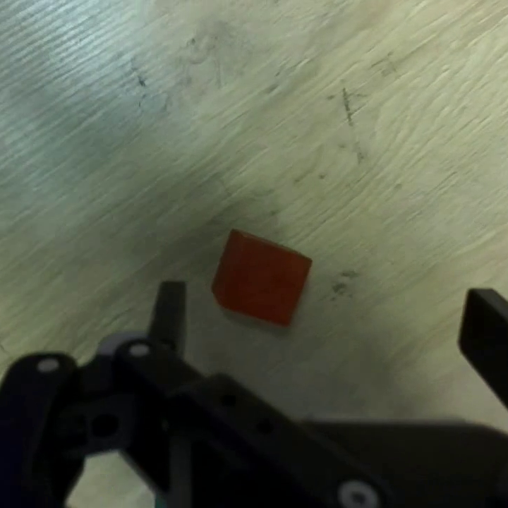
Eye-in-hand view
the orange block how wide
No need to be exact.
My estimate is 2 inches.
